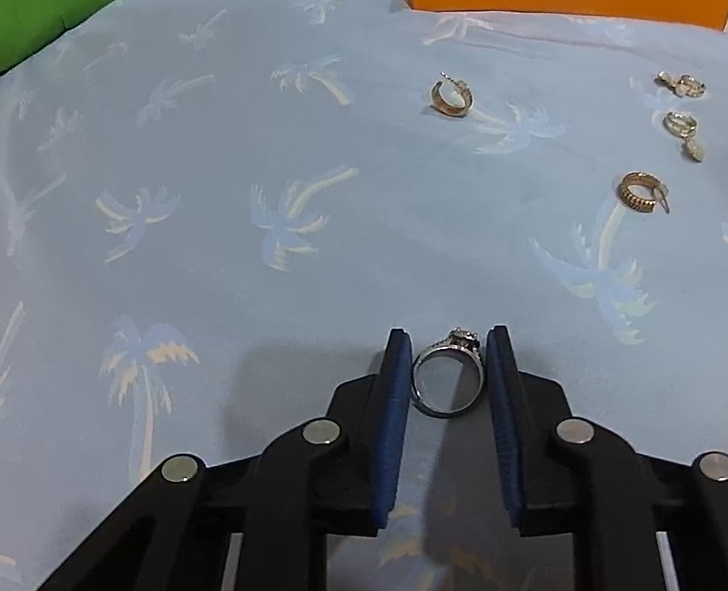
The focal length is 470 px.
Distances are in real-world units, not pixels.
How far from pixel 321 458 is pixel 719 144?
0.198 metres

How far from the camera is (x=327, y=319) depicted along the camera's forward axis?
5.69 inches

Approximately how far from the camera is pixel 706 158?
151 mm

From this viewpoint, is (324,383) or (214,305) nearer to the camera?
(324,383)

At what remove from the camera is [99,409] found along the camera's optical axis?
0.461 ft

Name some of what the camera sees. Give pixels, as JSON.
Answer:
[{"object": "silver ring", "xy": [447, 383]}, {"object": "hoop", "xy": [641, 191]}]

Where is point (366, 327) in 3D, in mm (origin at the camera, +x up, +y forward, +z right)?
(-9, 141, 1)

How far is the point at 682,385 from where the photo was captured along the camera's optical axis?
111mm

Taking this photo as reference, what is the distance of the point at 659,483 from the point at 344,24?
271mm

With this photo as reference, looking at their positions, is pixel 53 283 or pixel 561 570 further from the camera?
pixel 53 283

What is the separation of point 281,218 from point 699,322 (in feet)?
0.480

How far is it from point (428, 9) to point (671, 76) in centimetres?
14.6

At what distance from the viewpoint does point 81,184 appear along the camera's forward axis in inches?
8.11

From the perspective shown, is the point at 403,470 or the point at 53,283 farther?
the point at 53,283

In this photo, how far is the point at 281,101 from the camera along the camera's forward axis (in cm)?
21.0

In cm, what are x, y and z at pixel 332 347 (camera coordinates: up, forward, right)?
(-1.5, 13.9, -0.9)

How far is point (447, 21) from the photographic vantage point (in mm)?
231

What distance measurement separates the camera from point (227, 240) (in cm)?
16.8
